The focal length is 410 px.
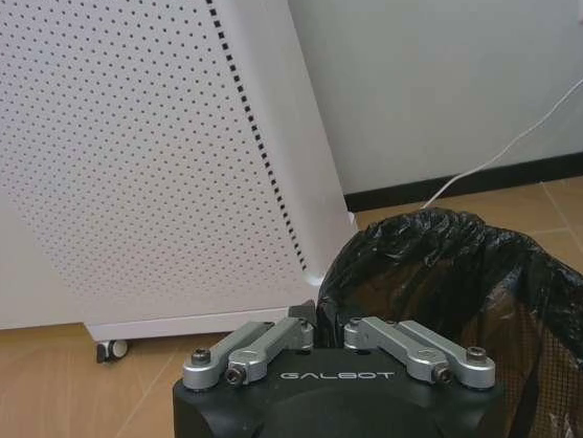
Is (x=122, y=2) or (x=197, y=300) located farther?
(x=197, y=300)

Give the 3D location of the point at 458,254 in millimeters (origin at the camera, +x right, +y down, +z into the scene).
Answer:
(112, 24, 272)

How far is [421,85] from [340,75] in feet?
0.642

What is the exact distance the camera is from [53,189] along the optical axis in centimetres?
71.0

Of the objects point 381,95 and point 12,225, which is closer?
point 12,225

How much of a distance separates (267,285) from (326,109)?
0.556 m

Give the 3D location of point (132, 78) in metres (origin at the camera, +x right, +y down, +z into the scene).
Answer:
(-0.220, -0.195, 0.575)

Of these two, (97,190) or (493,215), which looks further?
(493,215)

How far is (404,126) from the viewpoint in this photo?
1.029 meters

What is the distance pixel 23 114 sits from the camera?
652 mm

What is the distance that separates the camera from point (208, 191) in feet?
2.074

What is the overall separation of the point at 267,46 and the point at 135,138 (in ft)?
0.780

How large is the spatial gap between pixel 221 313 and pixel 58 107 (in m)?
0.427

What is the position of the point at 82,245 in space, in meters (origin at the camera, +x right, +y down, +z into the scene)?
(-0.381, 0.049, 0.758)

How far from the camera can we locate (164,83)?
567 millimetres

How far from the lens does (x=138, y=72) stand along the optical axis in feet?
1.869

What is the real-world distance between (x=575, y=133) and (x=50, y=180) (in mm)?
1094

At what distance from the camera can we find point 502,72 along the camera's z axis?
91.1cm

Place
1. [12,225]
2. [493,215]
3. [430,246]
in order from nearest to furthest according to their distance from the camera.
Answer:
[430,246]
[12,225]
[493,215]

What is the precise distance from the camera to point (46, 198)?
28.50 inches

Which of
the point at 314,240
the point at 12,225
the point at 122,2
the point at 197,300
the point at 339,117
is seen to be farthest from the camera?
the point at 339,117

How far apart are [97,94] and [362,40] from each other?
2.040ft

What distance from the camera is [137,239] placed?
0.715 m
